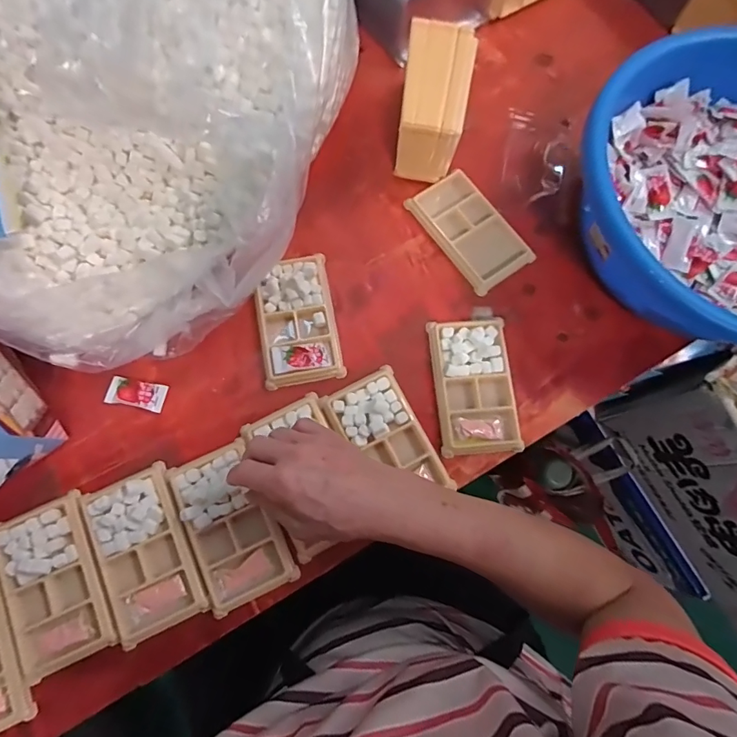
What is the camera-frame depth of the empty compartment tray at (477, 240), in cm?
50.0
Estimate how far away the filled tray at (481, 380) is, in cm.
45.3
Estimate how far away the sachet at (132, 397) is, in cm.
44.4
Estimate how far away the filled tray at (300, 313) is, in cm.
46.4
